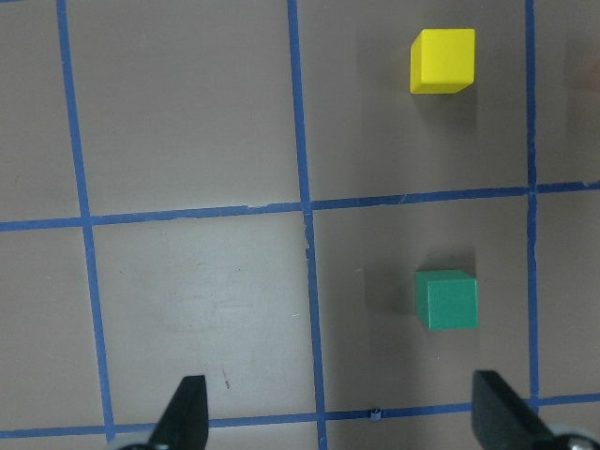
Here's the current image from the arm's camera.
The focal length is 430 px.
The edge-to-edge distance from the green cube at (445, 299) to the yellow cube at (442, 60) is 0.179 meters.
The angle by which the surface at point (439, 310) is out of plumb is 89 degrees.
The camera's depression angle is 84 degrees.
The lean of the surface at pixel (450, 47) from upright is 89 degrees.
